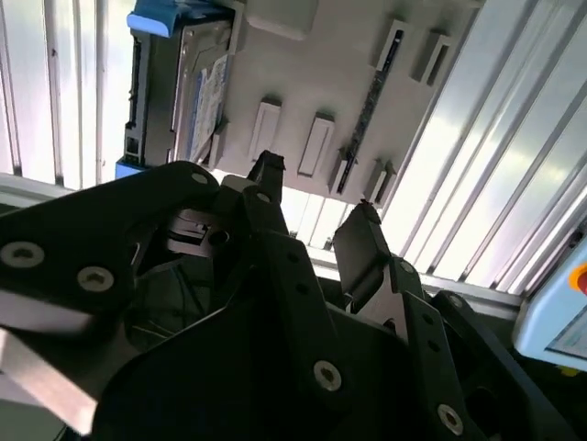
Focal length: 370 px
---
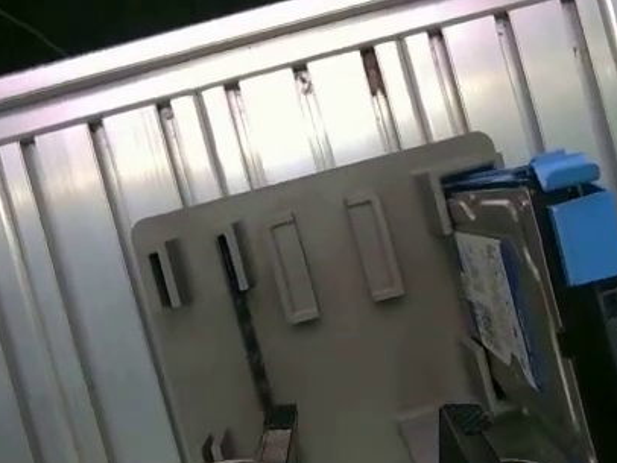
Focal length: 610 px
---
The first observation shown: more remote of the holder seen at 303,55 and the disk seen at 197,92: The holder
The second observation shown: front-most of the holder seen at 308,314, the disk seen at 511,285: The disk
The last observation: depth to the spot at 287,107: 34.0 cm
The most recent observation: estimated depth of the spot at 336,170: 33.4 cm
